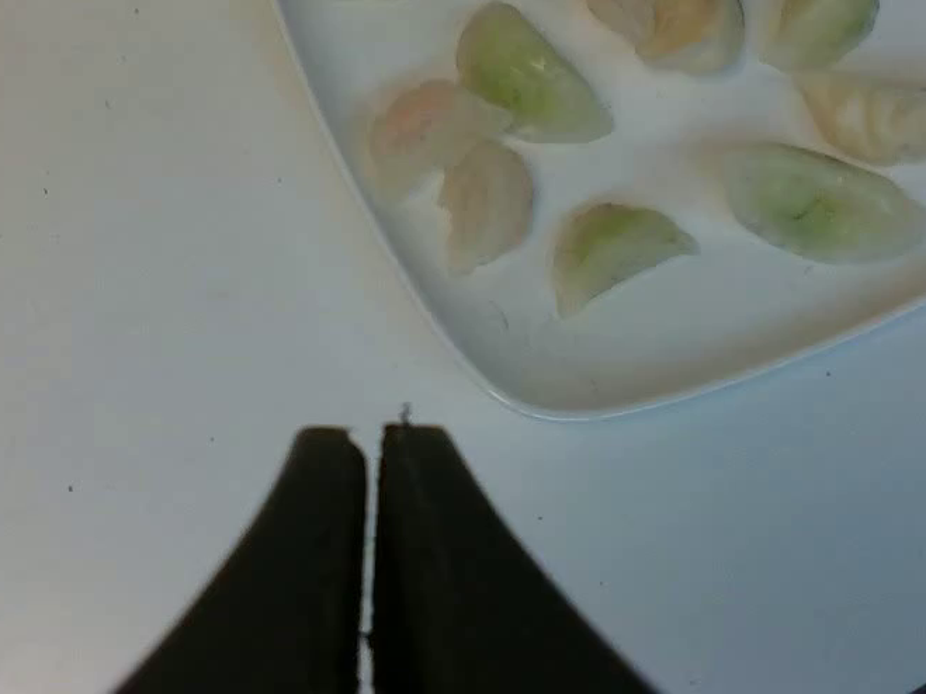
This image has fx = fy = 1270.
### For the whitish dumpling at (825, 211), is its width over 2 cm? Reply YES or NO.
YES.

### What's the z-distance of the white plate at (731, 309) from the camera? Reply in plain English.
Close to 39.1 cm.

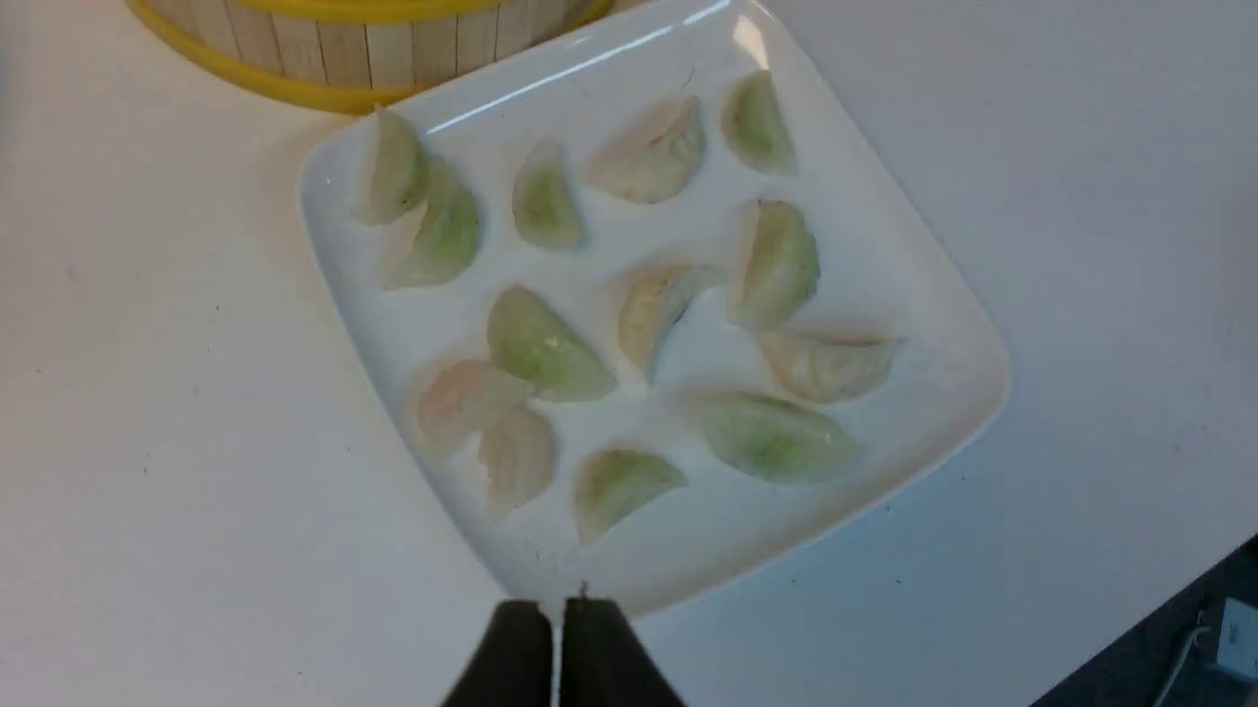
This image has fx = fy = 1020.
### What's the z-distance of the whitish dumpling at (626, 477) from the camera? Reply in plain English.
Close to 38.5 cm.

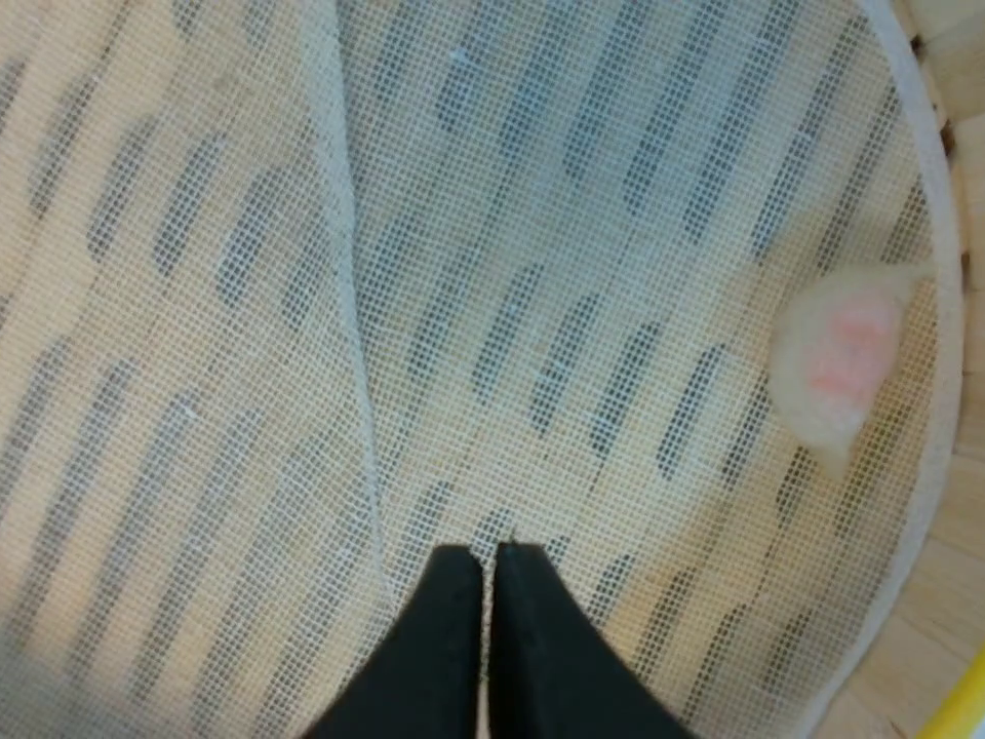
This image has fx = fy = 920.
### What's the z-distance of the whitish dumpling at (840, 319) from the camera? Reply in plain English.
Close to 18.4 cm.

